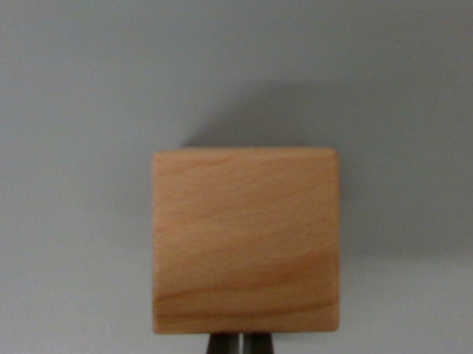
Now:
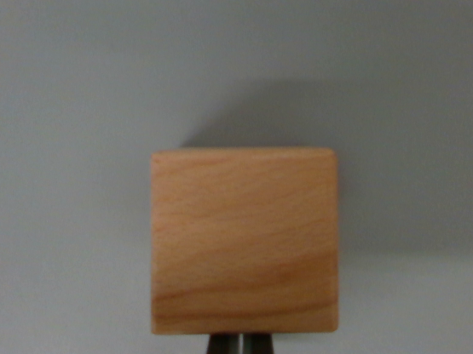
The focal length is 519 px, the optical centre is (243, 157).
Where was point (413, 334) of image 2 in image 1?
[416, 248]
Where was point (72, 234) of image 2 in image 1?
[72, 148]
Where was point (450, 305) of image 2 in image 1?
[453, 220]
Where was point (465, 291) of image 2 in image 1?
[469, 205]
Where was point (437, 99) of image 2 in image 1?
[441, 10]
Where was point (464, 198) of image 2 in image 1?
[467, 111]
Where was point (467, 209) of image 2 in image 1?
[471, 122]
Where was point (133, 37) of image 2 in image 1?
out of view
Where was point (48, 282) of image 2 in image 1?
[48, 196]
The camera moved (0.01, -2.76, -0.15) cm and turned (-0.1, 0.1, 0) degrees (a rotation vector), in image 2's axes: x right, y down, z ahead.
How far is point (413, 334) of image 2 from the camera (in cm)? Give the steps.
Same point in image 1: (416, 248)
Lens distortion: small
Corrected for the turn = (416, 248) rotated by (0.1, -0.1, 0) degrees = (415, 247)
Parallax in y = 247 - 334 = -87 px
Pixels from centre = 247 - 157 = 90 px
Depth = (focal length * move down - pixels from centre * move ahead) / parallax = (519 * (-2.76) - 90 * (-0.15)) / (-87) = (-1432.44 - (-13.5)) / (-87) = -1418.94 / (-87) = 16.3 cm
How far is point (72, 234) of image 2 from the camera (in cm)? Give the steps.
Same point in image 1: (72, 148)
Lens distortion: small
Corrected for the turn = (72, 148) rotated by (0.1, -0.1, 0) degrees = (71, 147)
Parallax in y = 147 - 234 = -87 px
Pixels from centre = 147 - 157 = -10 px
Depth = (focal length * move down - pixels from centre * move ahead) / parallax = (519 * (-2.76) - (-10) * (-0.15)) / (-87) = (-1432.44 - 1.5) / (-87) = -1433.94 / (-87) = 16.5 cm
